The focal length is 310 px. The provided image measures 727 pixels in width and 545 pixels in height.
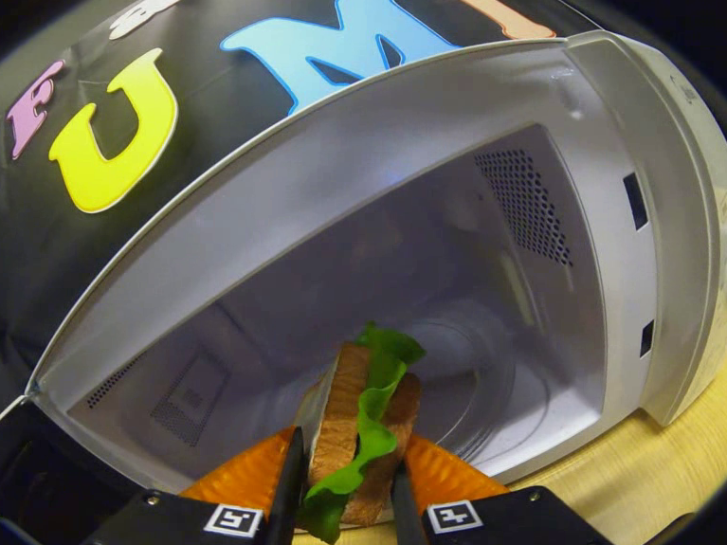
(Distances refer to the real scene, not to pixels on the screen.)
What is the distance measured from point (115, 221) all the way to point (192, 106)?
226 millimetres

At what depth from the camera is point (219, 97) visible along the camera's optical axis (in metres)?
0.322

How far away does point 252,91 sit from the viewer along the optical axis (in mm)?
325

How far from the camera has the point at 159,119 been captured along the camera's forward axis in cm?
31.7

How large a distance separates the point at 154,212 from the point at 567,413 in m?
0.504

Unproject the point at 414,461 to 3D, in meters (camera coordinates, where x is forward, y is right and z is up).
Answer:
(0.093, 0.021, -0.079)

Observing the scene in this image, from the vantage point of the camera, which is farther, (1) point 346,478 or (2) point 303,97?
(2) point 303,97

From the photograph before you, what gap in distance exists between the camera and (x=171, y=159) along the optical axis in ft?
1.109

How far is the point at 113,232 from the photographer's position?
0.351m

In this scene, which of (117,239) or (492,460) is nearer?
(492,460)

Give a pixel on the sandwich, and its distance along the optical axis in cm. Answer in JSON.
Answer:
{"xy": [363, 428], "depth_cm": 9.8}

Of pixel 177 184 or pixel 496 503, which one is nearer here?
pixel 496 503

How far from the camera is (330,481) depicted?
8.2 centimetres

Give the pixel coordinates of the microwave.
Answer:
(583, 144)

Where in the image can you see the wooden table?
(659, 466)

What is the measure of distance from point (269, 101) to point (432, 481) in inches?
17.49

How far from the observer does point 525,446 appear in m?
0.125

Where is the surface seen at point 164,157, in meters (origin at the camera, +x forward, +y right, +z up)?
(0.336, -0.272, 0.194)

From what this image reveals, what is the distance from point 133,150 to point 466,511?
53.6 centimetres

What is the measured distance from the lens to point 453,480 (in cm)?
7.6
